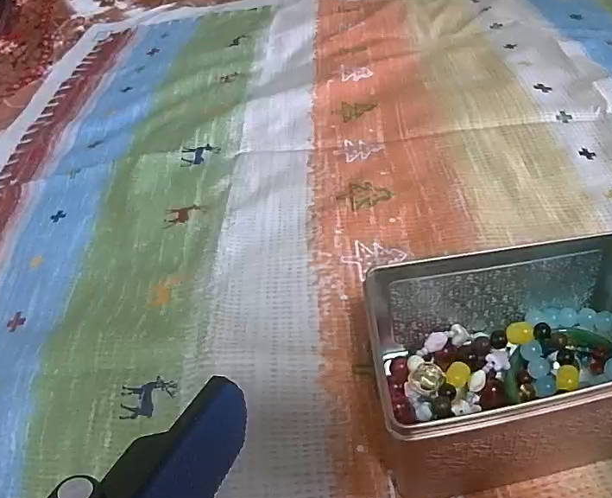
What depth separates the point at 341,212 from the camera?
0.386 metres

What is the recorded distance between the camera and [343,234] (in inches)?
14.47

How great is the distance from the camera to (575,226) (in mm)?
341

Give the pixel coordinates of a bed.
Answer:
(18, 29)

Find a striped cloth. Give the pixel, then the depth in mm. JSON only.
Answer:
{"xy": [450, 150], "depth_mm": 426}

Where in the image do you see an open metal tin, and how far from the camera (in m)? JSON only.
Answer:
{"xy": [536, 427], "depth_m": 0.185}

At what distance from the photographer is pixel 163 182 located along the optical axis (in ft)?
1.465

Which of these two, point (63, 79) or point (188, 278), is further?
point (63, 79)

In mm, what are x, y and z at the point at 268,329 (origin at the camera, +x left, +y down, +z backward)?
(23, 47, -314)

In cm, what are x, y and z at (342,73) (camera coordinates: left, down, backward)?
(-3.3, -18.7, -55.1)

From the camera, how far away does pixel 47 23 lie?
85.4cm

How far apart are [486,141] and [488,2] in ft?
1.241

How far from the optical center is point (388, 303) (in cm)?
26.5

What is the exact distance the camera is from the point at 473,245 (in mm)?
341

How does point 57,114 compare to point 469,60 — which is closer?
point 469,60

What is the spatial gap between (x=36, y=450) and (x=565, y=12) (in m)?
0.791

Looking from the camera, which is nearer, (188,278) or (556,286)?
(556,286)

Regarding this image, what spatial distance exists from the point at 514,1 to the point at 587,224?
1.576 ft

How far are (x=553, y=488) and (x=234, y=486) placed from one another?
0.154 m

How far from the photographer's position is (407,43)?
59.3 centimetres
